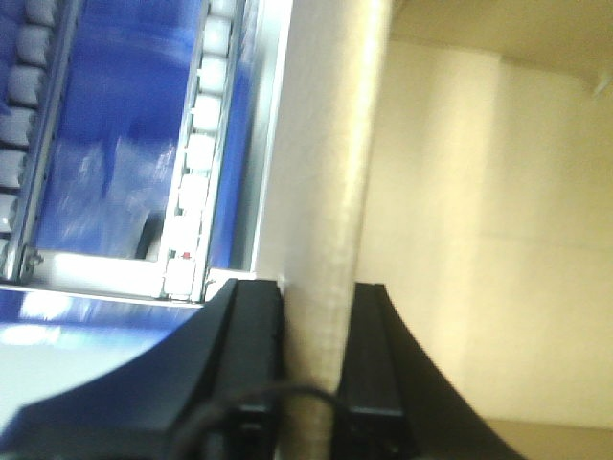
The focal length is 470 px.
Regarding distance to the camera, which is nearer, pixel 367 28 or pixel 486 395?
pixel 367 28

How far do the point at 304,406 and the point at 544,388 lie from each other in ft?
1.099

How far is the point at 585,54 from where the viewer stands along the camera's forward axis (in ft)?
1.037

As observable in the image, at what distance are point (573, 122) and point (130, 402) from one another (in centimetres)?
37.8

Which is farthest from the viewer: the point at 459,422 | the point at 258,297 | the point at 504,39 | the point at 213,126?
the point at 213,126

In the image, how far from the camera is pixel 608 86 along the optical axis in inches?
13.54

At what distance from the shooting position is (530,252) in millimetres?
338

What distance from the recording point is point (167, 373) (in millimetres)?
72

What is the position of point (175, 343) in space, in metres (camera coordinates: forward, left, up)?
(0.082, 0.021, -0.024)

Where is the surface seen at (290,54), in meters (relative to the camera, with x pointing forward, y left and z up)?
(0.156, 0.002, 0.051)

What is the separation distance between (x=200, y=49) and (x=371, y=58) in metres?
0.391

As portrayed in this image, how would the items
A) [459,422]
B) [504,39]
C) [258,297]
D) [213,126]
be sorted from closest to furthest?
[459,422]
[258,297]
[504,39]
[213,126]

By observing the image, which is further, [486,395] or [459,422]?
[486,395]

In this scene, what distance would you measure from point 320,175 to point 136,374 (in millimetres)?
45

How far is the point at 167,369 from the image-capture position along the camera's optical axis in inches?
2.88

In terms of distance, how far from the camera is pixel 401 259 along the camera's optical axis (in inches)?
12.63

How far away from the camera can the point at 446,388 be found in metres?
0.076

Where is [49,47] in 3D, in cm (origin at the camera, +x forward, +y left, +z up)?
(43.0, 22.3, 14.5)

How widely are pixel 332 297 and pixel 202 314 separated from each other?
2.8 centimetres

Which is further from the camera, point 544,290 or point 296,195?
point 544,290

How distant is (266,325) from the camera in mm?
89

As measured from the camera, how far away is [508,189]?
337mm

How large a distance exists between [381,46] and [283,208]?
0.054 meters
